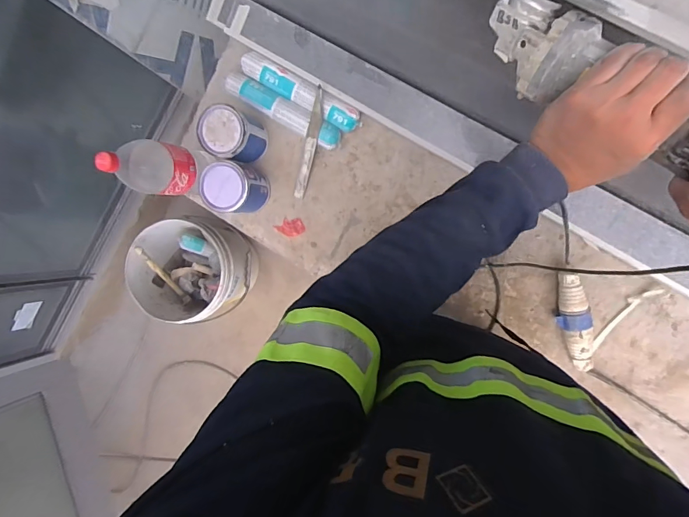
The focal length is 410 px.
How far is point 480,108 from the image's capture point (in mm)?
750

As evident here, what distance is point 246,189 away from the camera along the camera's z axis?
79.8cm

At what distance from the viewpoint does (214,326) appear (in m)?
1.600

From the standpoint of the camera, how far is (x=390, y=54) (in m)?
0.775

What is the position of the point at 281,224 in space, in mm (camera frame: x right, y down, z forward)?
(-141, -77, 910)

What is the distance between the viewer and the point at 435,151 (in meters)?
0.803

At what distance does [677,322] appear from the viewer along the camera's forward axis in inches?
30.56

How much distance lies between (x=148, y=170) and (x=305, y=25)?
423 millimetres

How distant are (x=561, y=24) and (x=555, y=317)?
1.990 ft

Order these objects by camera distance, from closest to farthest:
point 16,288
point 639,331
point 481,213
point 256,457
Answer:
point 256,457 < point 481,213 < point 639,331 < point 16,288

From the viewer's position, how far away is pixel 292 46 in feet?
2.675

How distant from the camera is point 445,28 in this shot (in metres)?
0.712

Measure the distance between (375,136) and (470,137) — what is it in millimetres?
189

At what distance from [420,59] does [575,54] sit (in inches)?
18.40

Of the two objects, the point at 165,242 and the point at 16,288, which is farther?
the point at 165,242

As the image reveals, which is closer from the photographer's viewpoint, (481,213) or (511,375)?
(511,375)

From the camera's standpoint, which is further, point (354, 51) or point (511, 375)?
point (354, 51)

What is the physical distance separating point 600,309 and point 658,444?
0.922 ft

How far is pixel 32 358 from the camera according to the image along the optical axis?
1235mm

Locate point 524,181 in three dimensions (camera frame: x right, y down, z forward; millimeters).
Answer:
(154, -66, 345)

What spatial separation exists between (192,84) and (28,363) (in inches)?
37.34

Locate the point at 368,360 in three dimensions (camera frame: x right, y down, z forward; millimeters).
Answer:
(17, 74, 295)

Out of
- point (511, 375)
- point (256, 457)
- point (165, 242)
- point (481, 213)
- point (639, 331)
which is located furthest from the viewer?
point (165, 242)
